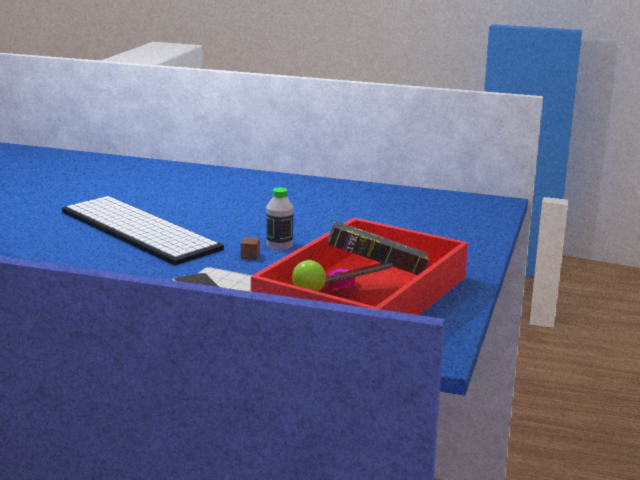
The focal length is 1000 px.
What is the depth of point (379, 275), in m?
2.003
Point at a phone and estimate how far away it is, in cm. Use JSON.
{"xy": [357, 272], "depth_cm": 186.6}
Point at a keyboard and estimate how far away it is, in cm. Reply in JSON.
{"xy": [143, 230], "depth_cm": 218.0}
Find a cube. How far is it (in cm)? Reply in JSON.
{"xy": [250, 248], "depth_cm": 207.0}
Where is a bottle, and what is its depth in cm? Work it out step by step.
Pixel: (279, 221)
Edges: (279, 188), (279, 249)
Span in pixels = 249 - 188 = 61 px
Real span: about 13.2 cm
Depth = focal length * real span / span in pixels = 1000 * 13.2 / 61 = 216.4 cm
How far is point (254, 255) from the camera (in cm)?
207.5
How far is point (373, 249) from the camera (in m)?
1.913
